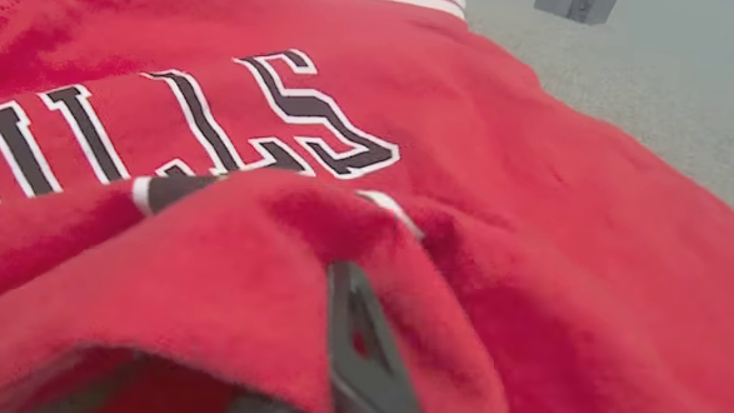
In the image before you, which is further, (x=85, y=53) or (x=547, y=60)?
(x=547, y=60)

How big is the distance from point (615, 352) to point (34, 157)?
143 millimetres

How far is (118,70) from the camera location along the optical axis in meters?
0.193

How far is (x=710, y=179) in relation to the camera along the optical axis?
0.750 feet

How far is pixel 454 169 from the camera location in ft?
0.604

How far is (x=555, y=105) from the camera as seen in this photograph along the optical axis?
8.75 inches

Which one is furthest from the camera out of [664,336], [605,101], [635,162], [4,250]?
[605,101]

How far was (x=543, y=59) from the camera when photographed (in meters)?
0.281

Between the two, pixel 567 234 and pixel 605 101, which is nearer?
pixel 567 234

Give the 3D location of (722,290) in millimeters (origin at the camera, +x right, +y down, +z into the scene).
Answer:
(96, 23, 177)

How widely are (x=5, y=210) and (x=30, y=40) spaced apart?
0.321 feet

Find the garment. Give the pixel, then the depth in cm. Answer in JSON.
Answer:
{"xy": [14, 142], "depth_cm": 15.6}

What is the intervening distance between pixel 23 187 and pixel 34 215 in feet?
0.158

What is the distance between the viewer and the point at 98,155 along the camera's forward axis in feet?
0.534

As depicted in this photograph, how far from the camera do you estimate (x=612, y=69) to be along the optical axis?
28.7 cm

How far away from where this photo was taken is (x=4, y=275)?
0.107 meters

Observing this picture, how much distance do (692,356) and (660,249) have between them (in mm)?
37

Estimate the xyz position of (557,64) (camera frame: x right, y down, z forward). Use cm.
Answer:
(8.4, -6.3, 28.0)
